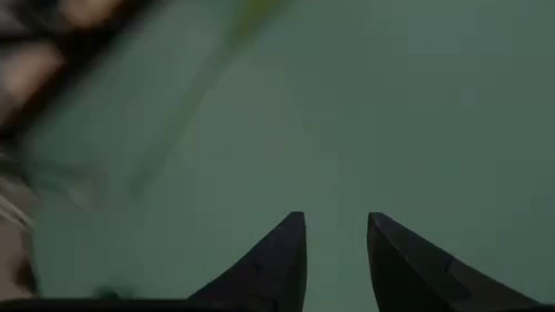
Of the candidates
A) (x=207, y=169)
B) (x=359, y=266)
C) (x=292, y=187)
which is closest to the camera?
(x=359, y=266)

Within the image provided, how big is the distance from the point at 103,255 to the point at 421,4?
38.3 centimetres

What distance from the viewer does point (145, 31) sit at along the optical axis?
457 mm

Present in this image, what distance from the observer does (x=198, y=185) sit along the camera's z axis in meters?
0.342

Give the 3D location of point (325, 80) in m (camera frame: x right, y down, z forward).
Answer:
(0.042, -0.065, 0.307)

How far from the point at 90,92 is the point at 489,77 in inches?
17.79

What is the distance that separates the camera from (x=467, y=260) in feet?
0.704

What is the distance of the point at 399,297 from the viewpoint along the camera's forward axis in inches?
2.97

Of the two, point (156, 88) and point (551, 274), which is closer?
point (551, 274)

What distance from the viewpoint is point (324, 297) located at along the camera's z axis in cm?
25.3

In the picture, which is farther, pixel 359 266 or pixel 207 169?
pixel 207 169

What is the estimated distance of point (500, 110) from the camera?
23.0 cm

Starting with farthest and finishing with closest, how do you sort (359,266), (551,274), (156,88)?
(156,88) > (359,266) > (551,274)

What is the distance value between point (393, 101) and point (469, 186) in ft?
0.277

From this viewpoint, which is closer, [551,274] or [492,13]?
[551,274]

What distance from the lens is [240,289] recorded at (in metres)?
0.062

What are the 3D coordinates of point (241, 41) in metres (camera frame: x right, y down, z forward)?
(-0.036, -0.117, 0.371)

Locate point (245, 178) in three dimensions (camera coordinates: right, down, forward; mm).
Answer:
(-27, 20, 318)

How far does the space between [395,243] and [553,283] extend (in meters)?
0.180

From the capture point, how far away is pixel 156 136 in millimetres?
391

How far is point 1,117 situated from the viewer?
530mm

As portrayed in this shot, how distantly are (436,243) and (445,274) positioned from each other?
18.2 cm

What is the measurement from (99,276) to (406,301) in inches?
14.79
